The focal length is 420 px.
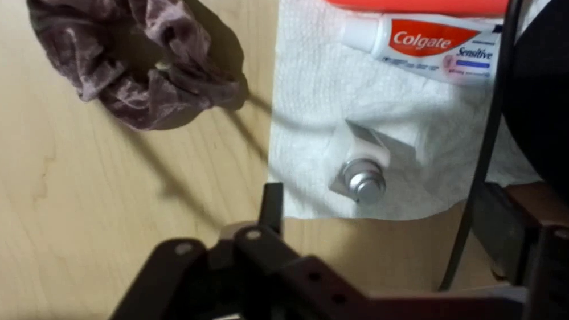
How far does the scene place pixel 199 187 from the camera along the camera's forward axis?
0.27 metres

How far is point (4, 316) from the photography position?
12.11 inches

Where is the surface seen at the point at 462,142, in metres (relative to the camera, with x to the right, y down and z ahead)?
(0.112, -0.011, 0.257)

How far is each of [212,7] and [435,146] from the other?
0.516ft

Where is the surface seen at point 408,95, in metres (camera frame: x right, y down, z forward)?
(0.075, -0.039, 0.249)

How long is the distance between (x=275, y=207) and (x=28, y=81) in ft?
0.65

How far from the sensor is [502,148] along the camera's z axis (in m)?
0.24

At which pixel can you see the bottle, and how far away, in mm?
(365, 151), 256 mm

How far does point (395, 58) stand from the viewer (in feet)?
0.74

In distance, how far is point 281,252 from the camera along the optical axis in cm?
11.0

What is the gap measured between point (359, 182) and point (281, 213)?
114 millimetres

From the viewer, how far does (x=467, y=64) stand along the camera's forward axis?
239mm

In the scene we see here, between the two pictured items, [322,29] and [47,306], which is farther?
[47,306]

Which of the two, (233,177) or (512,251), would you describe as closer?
(512,251)

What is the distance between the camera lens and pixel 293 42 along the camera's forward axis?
0.24 m

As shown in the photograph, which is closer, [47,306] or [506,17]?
[506,17]

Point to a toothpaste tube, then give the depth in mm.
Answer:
(428, 45), 226 mm

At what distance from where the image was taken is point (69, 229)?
28.5 centimetres

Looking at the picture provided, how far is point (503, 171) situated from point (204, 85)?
180 mm

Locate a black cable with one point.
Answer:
[496, 106]
